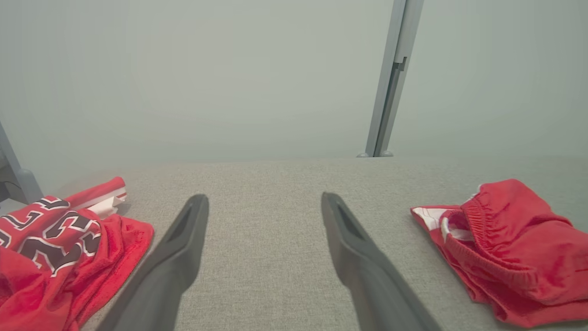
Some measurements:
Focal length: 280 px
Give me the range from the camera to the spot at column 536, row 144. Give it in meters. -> The depth is 0.941m.
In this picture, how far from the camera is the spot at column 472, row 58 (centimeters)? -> Approximately 78.1cm.
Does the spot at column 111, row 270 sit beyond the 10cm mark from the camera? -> yep
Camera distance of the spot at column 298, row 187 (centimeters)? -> Maybe 42.4cm.
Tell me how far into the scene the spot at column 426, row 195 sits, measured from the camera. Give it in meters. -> The spot at column 426, row 195 sits about 0.414m away.
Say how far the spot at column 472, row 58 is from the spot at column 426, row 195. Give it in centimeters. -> Just about 56.0cm.
